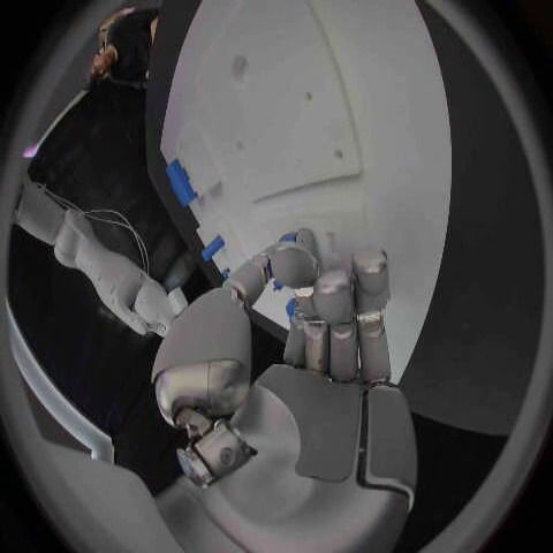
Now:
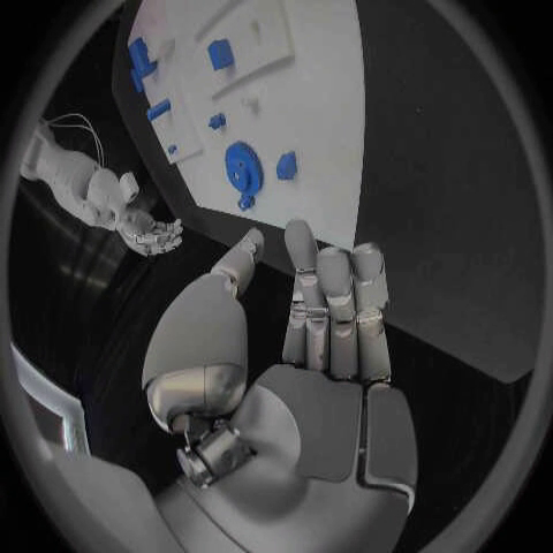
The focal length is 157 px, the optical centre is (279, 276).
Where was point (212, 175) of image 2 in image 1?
[268, 301]
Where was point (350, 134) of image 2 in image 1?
[409, 331]
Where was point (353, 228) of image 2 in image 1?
[400, 372]
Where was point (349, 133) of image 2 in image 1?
[408, 330]
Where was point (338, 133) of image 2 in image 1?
[399, 328]
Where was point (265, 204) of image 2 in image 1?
hidden
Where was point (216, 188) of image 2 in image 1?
[270, 308]
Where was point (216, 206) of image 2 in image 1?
[268, 317]
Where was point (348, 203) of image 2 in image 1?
[399, 361]
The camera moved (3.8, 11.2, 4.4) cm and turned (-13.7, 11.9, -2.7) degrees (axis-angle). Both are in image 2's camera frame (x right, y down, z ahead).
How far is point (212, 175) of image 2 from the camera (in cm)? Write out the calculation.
Match in image 1: (268, 301)
Lens distortion: too large to triangulate
Depth ≈ 25.1 cm
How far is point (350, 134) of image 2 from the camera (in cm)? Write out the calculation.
Match in image 1: (409, 331)
Lens distortion: too large to triangulate
Depth ≈ 10.4 cm
